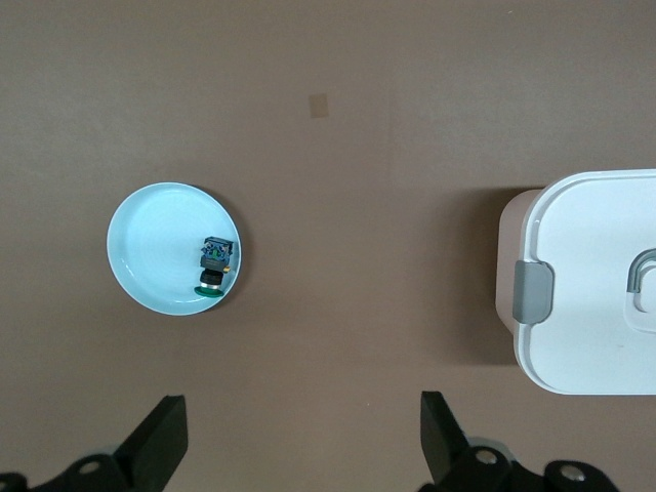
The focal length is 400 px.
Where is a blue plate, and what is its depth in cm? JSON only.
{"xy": [160, 226], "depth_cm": 55.6}
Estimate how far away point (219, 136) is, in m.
0.532
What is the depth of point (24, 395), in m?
0.613
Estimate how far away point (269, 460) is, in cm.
62.3
